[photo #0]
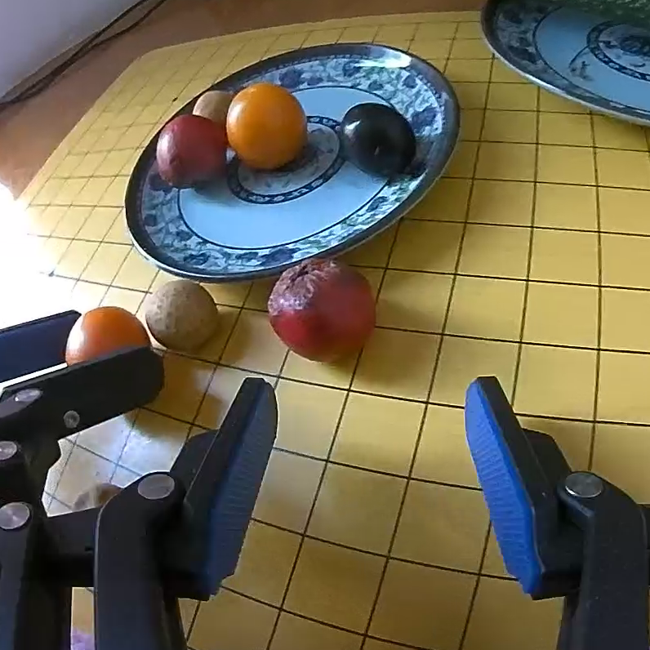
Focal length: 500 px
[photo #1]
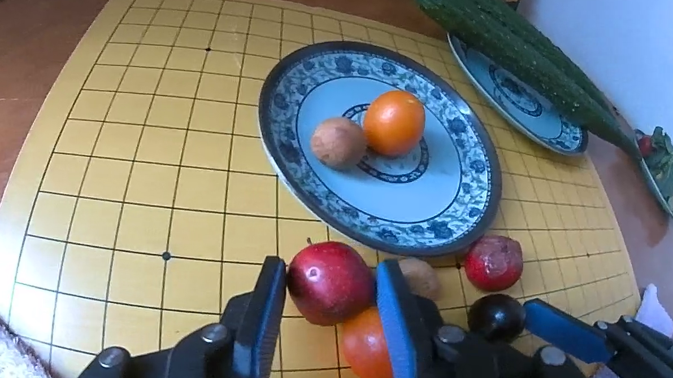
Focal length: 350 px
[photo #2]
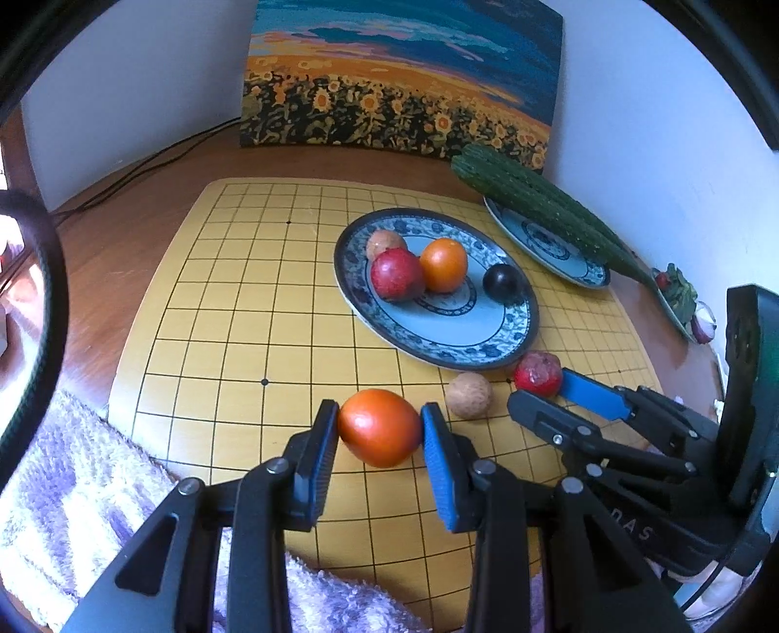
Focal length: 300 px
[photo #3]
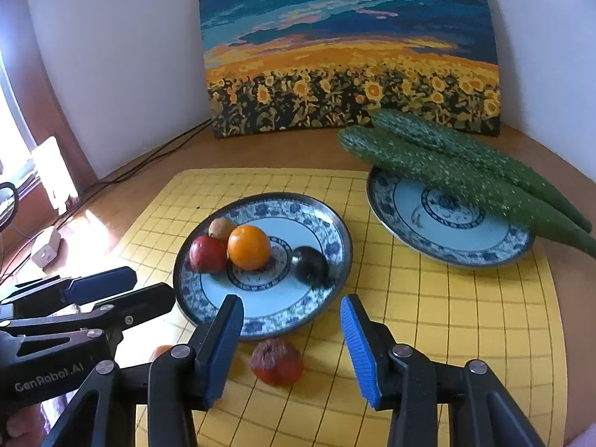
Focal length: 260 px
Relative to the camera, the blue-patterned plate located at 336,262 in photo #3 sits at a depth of 19.4 centimeters.
